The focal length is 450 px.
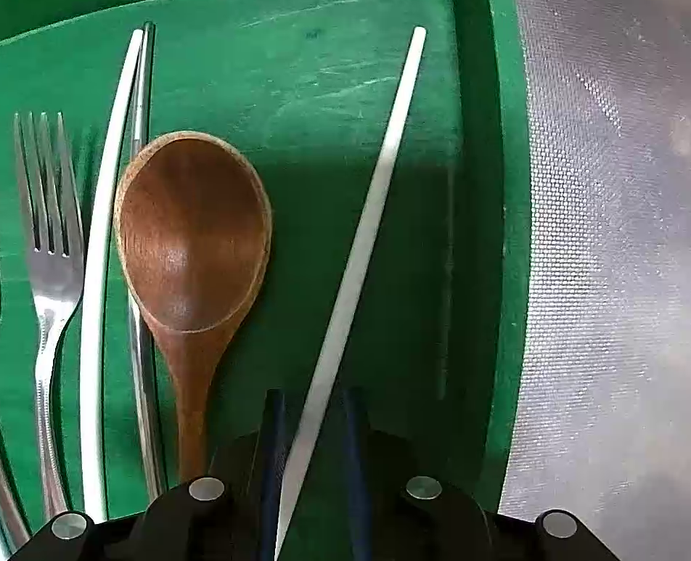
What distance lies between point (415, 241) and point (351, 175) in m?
0.024

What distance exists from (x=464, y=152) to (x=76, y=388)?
0.136 meters

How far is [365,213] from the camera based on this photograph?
0.117m

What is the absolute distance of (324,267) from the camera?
11.9 cm

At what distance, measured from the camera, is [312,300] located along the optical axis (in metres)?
0.120

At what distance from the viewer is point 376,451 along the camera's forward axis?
9.1 centimetres

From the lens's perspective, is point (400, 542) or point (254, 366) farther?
point (254, 366)

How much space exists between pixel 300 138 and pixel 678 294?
0.439ft

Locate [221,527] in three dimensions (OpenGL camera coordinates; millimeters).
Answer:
(-21, -43, -67)

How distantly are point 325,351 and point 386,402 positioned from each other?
0.074ft

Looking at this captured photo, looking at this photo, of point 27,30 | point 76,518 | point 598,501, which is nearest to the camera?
point 76,518

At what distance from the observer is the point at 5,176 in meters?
0.113

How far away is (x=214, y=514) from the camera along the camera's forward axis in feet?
0.224

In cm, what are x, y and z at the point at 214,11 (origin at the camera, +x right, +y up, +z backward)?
(-3.6, 7.9, -11.0)

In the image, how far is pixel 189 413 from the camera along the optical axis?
11.5 cm

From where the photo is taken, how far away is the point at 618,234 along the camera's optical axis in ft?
0.398

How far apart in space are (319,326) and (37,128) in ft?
0.357

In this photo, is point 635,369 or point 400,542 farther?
point 635,369

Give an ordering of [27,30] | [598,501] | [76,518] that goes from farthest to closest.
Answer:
1. [598,501]
2. [27,30]
3. [76,518]

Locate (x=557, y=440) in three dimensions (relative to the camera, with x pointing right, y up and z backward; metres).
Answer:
(0.070, -0.051, -0.128)

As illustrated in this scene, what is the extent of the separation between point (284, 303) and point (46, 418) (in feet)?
0.298

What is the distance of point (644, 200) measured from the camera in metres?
0.120

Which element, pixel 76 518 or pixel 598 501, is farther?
pixel 598 501
